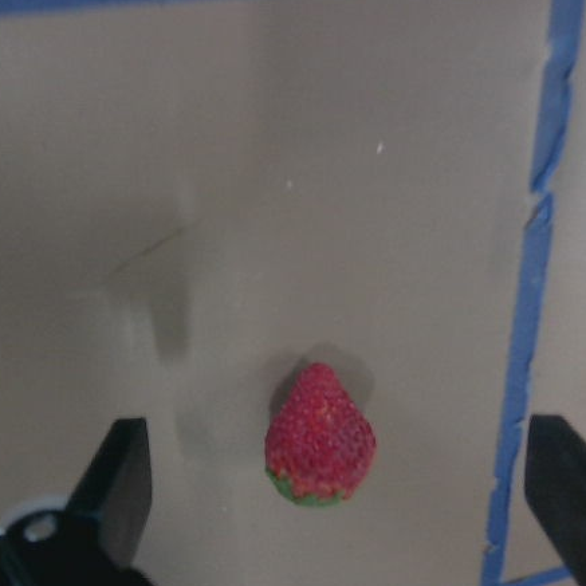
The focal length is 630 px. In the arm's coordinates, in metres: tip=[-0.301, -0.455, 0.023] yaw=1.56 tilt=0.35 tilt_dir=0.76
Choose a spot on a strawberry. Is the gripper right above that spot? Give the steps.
Strawberry: at (321, 440)
Spot straight below the gripper: (320, 399)
Offset right in the image: about -0.003 m
Offset up in the image: about -0.007 m
Image right, in the arm's axes = (cos(yaw), sin(yaw)) = (cos(1.56), sin(1.56)) = (0.011, 1.000)
Image up, in the arm's axes = (-sin(yaw), cos(yaw)) = (-1.000, 0.011)
Move = offset right * image right + offset up * image up = -0.003 * (0.011, 1.000) + (-0.007) * (-1.000, 0.011) = (0.007, -0.003) m
Target = tip + move = (-0.301, -0.455) + (0.007, -0.003) = (-0.294, -0.458) m
Distance to move = sqrt(0.007^2 + (-0.003)^2) = 0.008 m
Lined up (within 0.02 m)? 0.008 < 0.02, so yes
